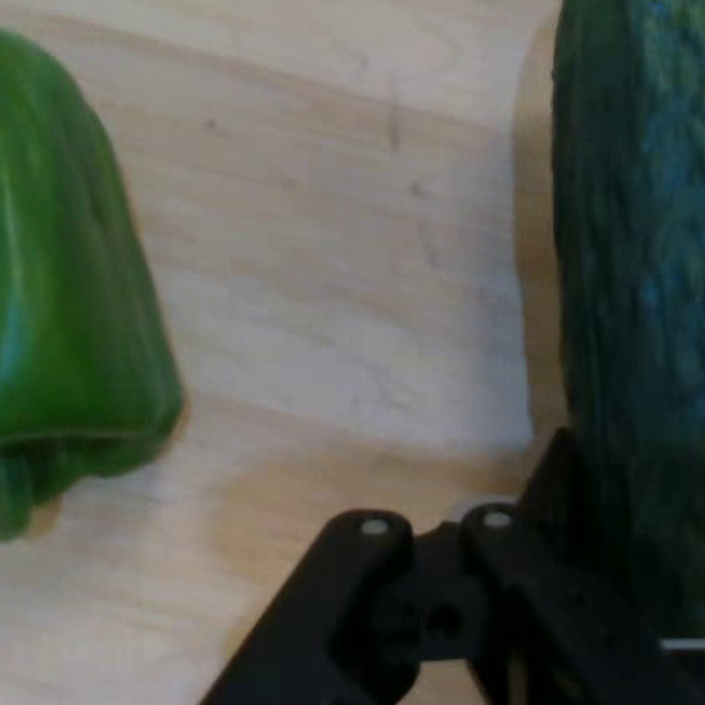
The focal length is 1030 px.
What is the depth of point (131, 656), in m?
0.215
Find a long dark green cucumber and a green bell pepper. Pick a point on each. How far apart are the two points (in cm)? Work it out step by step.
Long dark green cucumber: at (670, 286), depth ≈ 15.2 cm
Green bell pepper: at (29, 286), depth ≈ 16.5 cm
Gap across the image ≈ 9.9 cm
Depth gap = 16.5 - 15.2 = 1.3 cm
Straight-line distance = √(gap across the image² + depth gap²) = √(9.9² + 1.3²) = 10.0 cm
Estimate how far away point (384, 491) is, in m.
0.221
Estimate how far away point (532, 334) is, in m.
0.226
